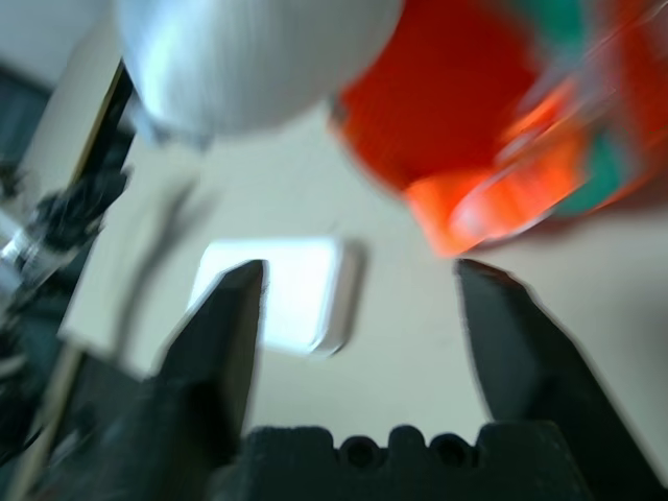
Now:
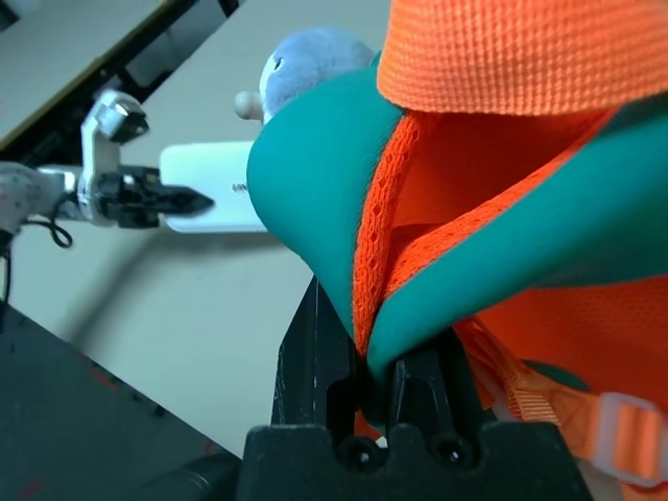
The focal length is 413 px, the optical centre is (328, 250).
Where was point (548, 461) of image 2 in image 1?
on the gripper
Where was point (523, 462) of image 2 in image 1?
on the gripper
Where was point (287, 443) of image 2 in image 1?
on the gripper
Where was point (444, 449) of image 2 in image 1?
on the gripper
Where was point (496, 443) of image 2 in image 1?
on the gripper
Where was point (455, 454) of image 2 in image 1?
on the gripper
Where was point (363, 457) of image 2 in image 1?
on the gripper
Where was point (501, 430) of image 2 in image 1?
on the gripper
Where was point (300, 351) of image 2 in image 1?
on the gripper
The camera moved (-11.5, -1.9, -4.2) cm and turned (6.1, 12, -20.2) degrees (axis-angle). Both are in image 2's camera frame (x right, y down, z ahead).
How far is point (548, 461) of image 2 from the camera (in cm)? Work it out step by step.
Match in image 1: it moves with the camera, so can't triangulate
Depth by eye: about 6.2 cm
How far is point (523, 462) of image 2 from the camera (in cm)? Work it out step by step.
Match in image 1: it moves with the camera, so can't triangulate
Depth by eye: about 6.2 cm
